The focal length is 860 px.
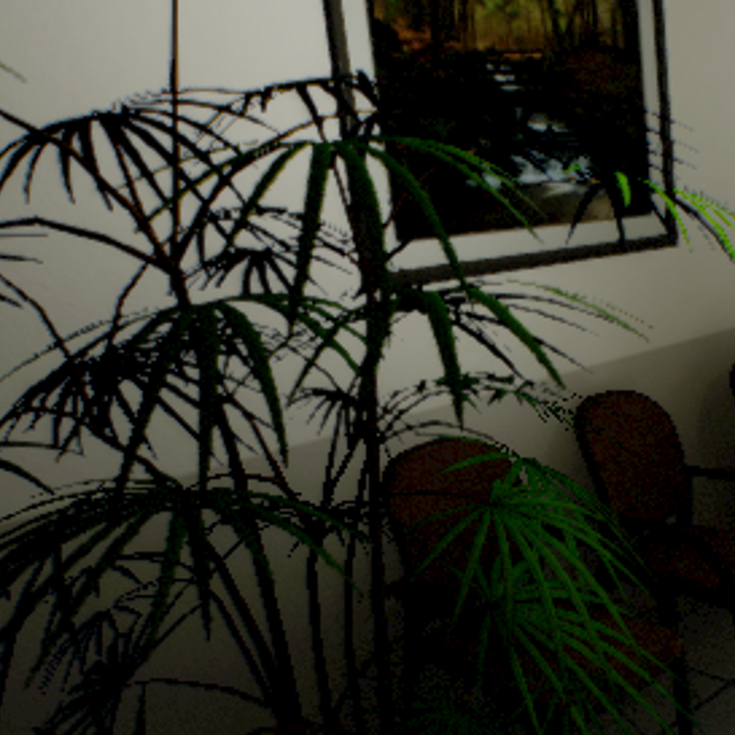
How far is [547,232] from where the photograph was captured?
2.54 metres

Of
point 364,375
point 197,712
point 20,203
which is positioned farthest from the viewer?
point 197,712

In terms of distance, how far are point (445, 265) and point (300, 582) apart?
35.6 inches

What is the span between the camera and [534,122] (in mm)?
2497

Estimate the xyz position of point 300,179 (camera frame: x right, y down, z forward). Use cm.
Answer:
(-14, -43, 208)

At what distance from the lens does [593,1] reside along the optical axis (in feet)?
8.60

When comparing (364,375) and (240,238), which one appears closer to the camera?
(364,375)

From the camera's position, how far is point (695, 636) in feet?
9.31

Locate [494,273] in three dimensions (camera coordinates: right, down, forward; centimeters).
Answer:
(37, -25, 240)

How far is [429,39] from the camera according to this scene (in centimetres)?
228

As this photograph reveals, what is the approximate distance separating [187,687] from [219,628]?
14 cm

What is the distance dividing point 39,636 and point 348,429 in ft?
2.54

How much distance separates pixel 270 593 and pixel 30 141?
2.84 feet

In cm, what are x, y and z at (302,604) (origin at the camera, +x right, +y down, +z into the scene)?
(-15, 59, 210)

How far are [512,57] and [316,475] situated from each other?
4.21 feet

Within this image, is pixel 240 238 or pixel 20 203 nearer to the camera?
pixel 20 203

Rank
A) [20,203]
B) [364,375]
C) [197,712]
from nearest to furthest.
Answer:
[364,375] < [20,203] < [197,712]

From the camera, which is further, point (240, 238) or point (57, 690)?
point (240, 238)

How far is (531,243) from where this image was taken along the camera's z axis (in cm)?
250

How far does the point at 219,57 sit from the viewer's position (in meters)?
1.97

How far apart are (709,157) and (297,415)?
1.87 metres

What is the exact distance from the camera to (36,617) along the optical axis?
176 cm

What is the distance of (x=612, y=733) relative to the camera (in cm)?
235
